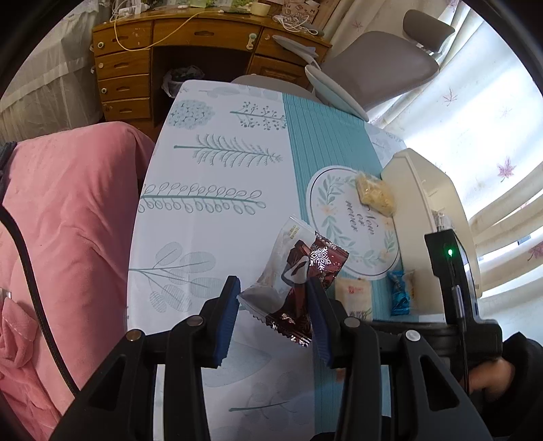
nearer the camera? point (243, 106) or point (273, 377)
Answer: Point (273, 377).
Along the viewing direction, how far away is point (181, 202) (centimeters)?
Answer: 23.5 centimetres.
How far is point (243, 106) from point (402, 270) (centimeters)?
Answer: 40.2 centimetres.
Which is closer to the camera if you compare point (402, 270) and point (104, 146)?
Answer: Point (402, 270).
What is the distance between the camera and point (239, 378) (centimeters)?
Answer: 17.8 centimetres.
If I'm looking through this camera, how far away is point (157, 141) (centimeters)?
Answer: 25.8 centimetres.
What's the spatial distance between point (181, 202) and point (104, 146) (centimeters)?
Answer: 33.8 centimetres.
